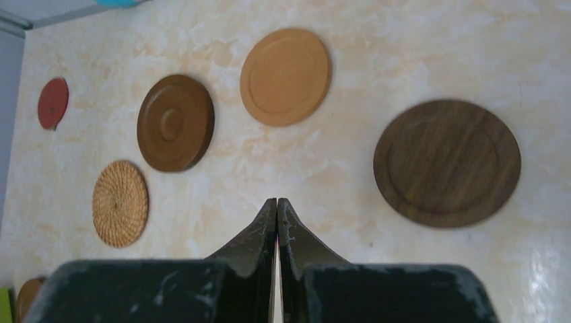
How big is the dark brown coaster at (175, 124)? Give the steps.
True span ≈ 10.6 cm
Edges: (176, 75), (176, 171)
Span in the image = 171 - 75 = 96 px
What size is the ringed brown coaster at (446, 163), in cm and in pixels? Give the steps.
True span ≈ 8.7 cm
Edges: (447, 100), (447, 227)
Span in the image = 227 - 100 = 127 px
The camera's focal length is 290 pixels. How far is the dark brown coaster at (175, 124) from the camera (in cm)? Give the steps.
Depth = focal length × true span / span in the image = 290 × 10.6 / 96 = 32.0 cm
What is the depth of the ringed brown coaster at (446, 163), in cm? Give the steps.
Depth = focal length × true span / span in the image = 290 × 8.7 / 127 = 19.9 cm
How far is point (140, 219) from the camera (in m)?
0.338
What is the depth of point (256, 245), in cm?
8.5
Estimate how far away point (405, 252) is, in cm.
21.2
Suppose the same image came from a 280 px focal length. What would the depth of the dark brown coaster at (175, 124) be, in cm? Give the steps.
Depth = focal length × true span / span in the image = 280 × 10.6 / 96 = 30.9 cm
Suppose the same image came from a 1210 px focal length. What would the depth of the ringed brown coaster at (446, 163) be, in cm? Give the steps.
Depth = focal length × true span / span in the image = 1210 × 8.7 / 127 = 82.9 cm
